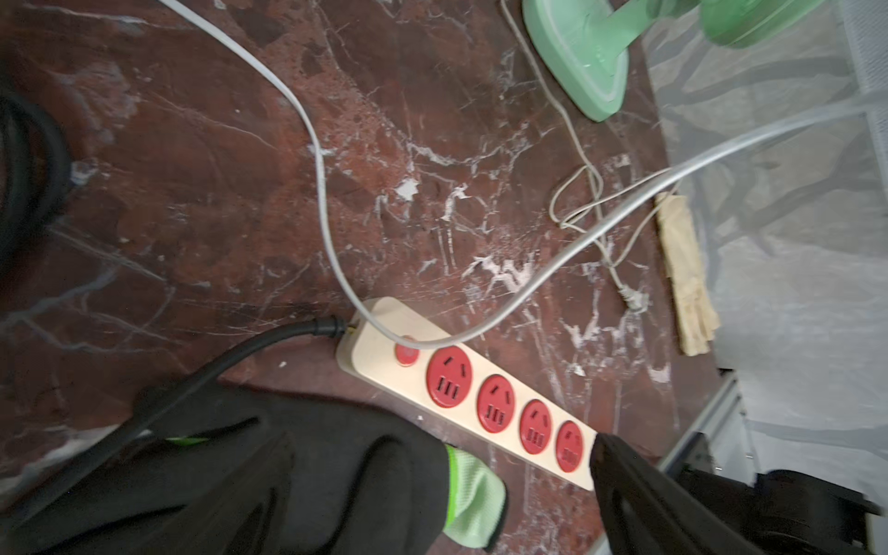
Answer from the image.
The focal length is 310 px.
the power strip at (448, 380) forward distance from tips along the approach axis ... 3.5 inches
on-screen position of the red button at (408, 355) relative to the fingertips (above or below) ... Above
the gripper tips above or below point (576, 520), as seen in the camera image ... Above
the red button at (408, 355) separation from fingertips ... 3.8 inches
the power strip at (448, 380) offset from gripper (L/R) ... Right by 0.2 inches
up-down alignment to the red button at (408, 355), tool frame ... Down by 1.5 inches
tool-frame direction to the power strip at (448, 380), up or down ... Down
